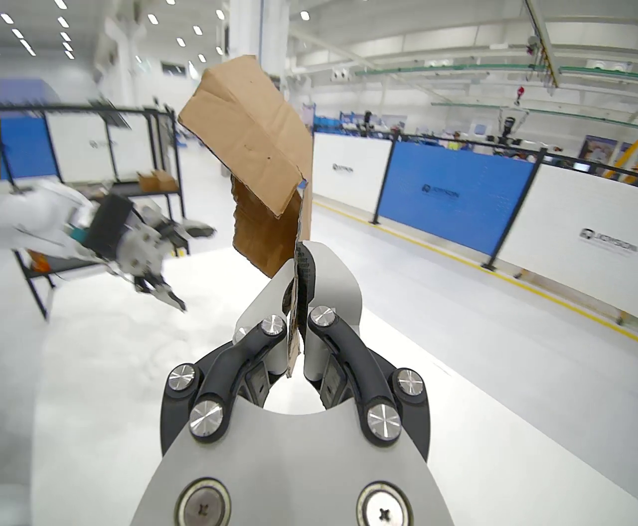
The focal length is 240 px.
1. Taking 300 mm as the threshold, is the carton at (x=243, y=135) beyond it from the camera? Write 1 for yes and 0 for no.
0
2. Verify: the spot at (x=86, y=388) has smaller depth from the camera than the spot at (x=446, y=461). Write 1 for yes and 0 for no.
0
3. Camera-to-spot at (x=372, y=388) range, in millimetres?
67 mm
